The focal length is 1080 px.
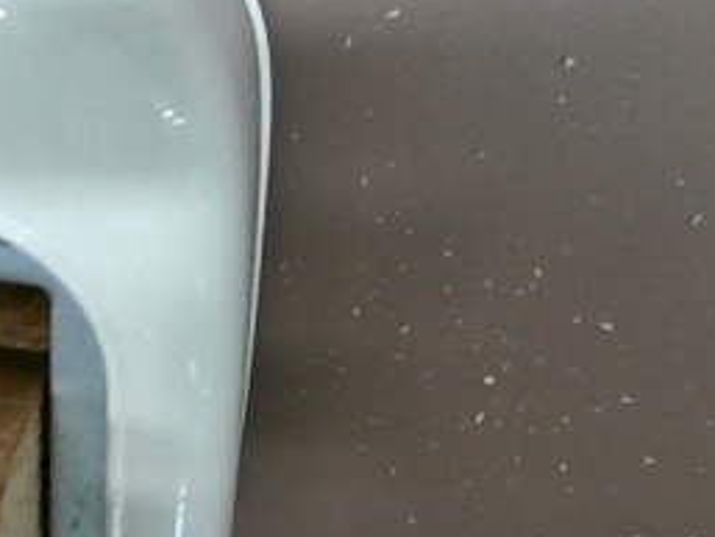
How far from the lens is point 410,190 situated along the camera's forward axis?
0.341 meters

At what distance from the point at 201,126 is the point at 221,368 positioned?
0.044 metres

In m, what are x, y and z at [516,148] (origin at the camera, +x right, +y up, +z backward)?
(0.047, 0.036, -0.340)

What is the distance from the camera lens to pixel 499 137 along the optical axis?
0.338 m

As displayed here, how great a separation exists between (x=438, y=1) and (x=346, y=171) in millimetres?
56

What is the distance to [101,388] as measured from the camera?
18.2 cm

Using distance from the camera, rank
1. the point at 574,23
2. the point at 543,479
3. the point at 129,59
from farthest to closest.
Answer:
the point at 543,479 > the point at 574,23 > the point at 129,59

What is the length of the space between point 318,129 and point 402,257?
0.049 metres

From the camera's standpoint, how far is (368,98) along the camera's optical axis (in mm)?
331

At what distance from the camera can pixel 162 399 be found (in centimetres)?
18.4

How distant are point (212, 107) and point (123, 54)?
0.059 feet

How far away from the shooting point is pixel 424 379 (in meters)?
0.362

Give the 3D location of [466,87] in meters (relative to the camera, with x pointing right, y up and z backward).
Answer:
(0.031, 0.054, -0.333)

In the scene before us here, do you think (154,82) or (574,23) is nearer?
(154,82)

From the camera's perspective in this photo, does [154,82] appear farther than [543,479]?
No

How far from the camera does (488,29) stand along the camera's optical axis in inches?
12.91

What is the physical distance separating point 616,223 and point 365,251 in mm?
78

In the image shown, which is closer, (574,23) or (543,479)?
(574,23)

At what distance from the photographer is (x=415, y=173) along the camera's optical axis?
1.113 feet

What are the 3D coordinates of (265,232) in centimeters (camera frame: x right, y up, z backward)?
(-3.0, 1.1, -34.1)

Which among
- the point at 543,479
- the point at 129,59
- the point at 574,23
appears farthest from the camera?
the point at 543,479

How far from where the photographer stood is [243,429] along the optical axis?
14.24 inches

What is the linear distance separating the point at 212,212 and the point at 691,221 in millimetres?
214
